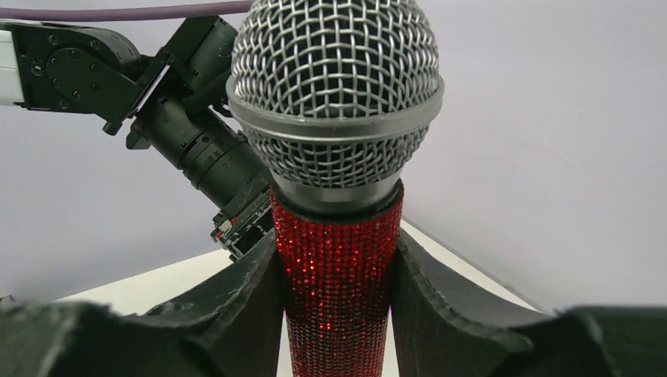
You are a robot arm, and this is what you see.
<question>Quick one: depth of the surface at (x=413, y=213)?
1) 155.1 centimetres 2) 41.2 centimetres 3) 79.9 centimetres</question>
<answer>3</answer>
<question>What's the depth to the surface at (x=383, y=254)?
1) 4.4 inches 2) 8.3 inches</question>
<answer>1</answer>
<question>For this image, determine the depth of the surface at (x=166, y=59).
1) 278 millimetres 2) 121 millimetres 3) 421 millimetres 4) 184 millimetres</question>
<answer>1</answer>
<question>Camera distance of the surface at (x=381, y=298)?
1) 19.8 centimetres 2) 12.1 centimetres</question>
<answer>2</answer>
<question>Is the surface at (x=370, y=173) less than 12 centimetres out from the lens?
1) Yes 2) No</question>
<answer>1</answer>
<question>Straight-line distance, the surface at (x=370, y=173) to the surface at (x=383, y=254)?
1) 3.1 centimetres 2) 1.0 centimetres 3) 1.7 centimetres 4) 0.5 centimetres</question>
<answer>1</answer>
